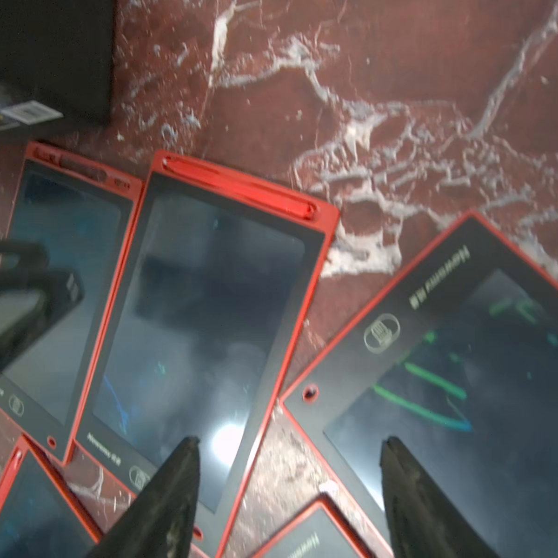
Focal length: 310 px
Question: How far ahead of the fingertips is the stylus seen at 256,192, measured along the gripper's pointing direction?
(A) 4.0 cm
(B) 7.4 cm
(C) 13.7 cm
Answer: C

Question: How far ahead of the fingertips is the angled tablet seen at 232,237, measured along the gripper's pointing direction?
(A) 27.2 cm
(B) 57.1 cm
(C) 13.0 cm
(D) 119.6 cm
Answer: C

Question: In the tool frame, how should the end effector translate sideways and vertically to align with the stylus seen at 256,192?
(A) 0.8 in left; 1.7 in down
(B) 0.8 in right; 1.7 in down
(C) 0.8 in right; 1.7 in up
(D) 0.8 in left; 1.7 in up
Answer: D

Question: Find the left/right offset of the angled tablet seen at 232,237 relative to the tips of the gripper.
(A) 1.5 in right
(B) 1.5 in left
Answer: B

